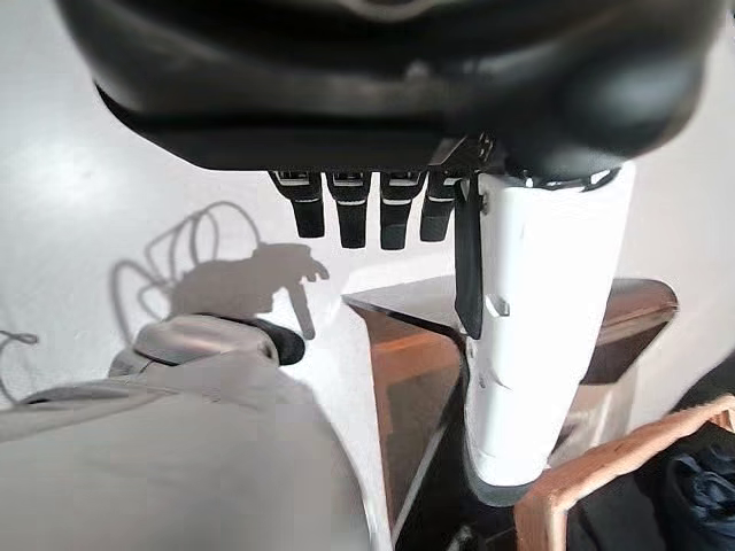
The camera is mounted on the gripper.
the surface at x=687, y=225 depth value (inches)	34
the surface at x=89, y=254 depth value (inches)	20
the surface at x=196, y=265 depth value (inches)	22
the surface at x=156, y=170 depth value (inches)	22
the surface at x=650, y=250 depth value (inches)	32
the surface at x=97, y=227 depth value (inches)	20
